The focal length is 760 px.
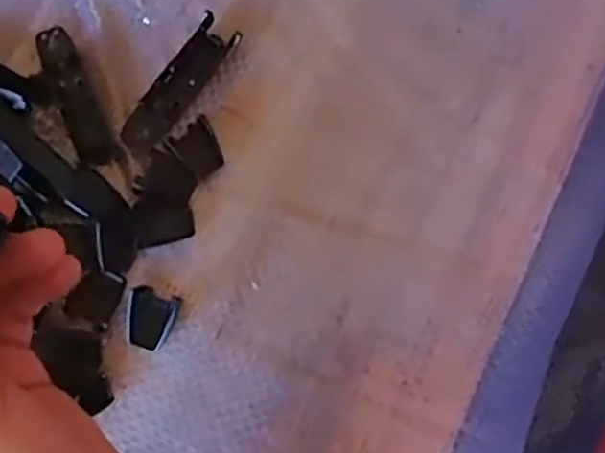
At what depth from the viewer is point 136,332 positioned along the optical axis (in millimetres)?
292

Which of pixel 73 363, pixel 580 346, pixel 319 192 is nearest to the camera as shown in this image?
pixel 73 363

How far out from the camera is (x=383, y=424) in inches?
11.53

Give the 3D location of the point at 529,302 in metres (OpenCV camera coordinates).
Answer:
(0.091, 0.030, 0.311)

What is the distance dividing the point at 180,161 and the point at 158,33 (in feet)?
0.198

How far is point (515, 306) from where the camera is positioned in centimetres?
30.9

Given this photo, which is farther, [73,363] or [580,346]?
[580,346]

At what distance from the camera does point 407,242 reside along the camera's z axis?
30.9cm

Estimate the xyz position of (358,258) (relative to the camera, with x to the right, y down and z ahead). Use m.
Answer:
(0.022, 0.013, 0.307)

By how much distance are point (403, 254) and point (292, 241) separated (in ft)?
0.146

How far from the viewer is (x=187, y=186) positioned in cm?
30.9

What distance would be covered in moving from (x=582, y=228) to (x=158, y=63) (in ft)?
0.629

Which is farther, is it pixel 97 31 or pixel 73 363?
pixel 97 31

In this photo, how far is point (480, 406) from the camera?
29.9cm

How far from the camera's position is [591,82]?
33.4 cm

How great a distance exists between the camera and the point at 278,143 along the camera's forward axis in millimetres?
319

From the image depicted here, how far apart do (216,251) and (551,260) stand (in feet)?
0.449

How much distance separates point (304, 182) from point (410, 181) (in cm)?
4.4

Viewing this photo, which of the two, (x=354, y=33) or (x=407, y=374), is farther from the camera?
(x=354, y=33)

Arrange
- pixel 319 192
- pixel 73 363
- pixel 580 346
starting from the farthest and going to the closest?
pixel 580 346 → pixel 319 192 → pixel 73 363

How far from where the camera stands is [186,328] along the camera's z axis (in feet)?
0.979

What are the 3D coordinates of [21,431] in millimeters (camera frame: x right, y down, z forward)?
(-73, 53, 194)

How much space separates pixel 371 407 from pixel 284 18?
169 millimetres
